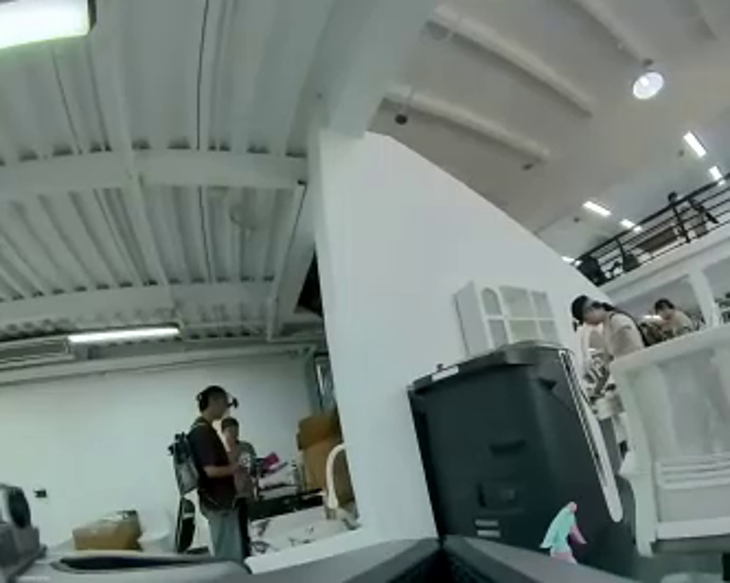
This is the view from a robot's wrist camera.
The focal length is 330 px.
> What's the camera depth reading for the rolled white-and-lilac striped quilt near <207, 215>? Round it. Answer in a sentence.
I can't spot any rolled white-and-lilac striped quilt.
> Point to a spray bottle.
<564, 529>
